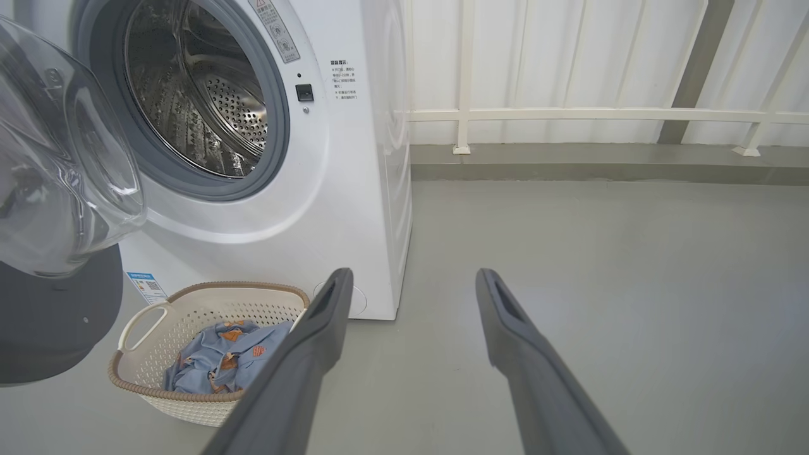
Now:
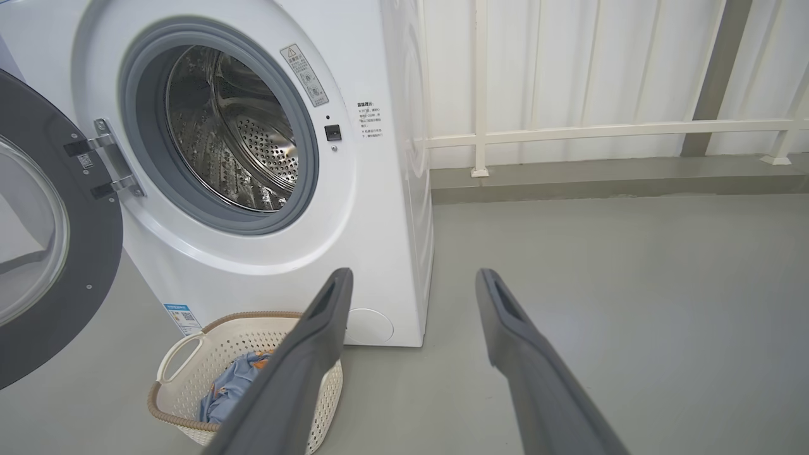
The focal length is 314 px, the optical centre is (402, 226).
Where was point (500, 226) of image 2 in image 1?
[479, 204]
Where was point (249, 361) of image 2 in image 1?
[217, 332]
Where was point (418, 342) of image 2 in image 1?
[391, 316]
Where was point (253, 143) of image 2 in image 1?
[223, 105]
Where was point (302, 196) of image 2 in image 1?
[271, 161]
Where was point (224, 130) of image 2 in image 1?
[192, 89]
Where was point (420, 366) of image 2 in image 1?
[392, 339]
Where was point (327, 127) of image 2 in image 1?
[298, 87]
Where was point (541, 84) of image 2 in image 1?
[528, 61]
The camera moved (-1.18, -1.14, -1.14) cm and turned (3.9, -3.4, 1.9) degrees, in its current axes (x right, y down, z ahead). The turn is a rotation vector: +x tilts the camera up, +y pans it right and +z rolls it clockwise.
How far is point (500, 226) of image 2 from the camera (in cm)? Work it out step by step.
Match in image 1: (479, 204)
Lens distortion: small
Without the rotation = (479, 204) rotated by (-3.9, 3.4, -1.9) degrees = (498, 222)
Disparity in y = 222 - 226 = -4 px, too small to triangulate
Depth by eye ≈ 109.0 cm
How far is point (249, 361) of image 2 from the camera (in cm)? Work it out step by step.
Match in image 1: (217, 332)
Lens distortion: small
Without the rotation = (217, 332) rotated by (-3.9, 3.4, -1.9) degrees = (241, 358)
Disparity in x = 241 - 249 = -8 px, too small to triangulate
Depth by eye ≈ 61.2 cm
